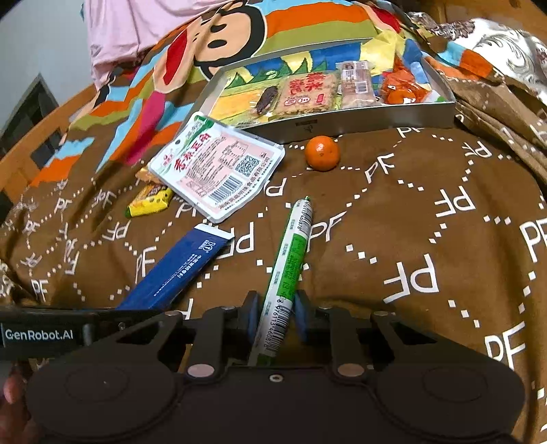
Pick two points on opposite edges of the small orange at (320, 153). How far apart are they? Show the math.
Real span ≈ 3.4 cm
Edge pixels: (304, 153), (340, 153)
Span in the image = 340 - 304 = 36 px
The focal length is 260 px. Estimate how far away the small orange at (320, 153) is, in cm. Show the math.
Distance from the camera = focal length * real span / span in the image = 260 * 3.4 / 36 = 24.6 cm
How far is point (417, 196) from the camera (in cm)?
16.4
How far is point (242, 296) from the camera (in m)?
0.165
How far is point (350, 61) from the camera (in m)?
0.295
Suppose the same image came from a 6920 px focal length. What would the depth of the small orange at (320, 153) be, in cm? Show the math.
Distance from the camera = focal length * real span / span in the image = 6920 * 3.4 / 36 = 653.6 cm
